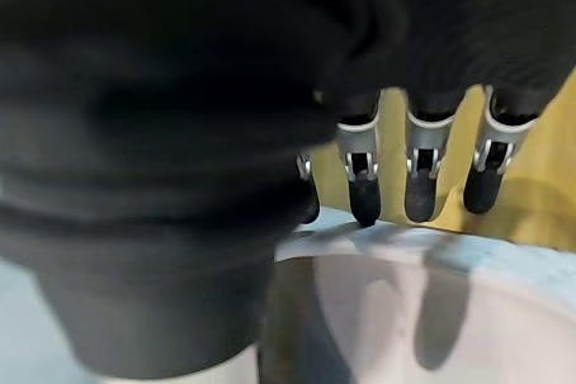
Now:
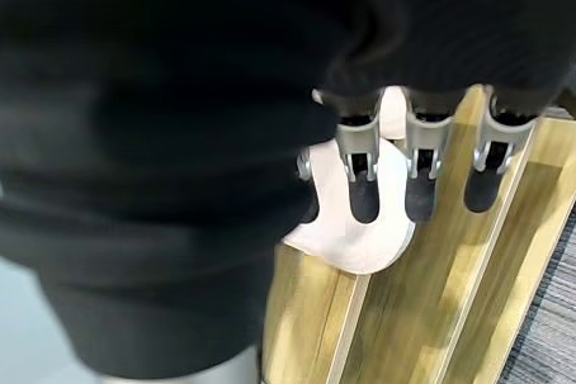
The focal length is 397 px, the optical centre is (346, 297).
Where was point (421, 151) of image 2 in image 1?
on the gripper
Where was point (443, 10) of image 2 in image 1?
on the gripper
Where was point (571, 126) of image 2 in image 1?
out of view
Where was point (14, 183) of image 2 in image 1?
on the gripper
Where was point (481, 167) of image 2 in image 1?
on the gripper
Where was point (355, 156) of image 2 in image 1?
on the gripper
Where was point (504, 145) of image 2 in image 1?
on the gripper
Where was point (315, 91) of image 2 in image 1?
on the gripper
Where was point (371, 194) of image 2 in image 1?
on the gripper
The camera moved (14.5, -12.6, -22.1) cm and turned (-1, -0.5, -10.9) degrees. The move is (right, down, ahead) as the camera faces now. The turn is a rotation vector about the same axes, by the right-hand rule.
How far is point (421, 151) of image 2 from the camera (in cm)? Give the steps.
Same point in image 1: it moves with the camera, so can't triangulate
Depth by eye ~ 15.1 cm
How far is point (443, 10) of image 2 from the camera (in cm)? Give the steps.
Same point in image 1: it moves with the camera, so can't triangulate
Depth by eye ~ 5.2 cm
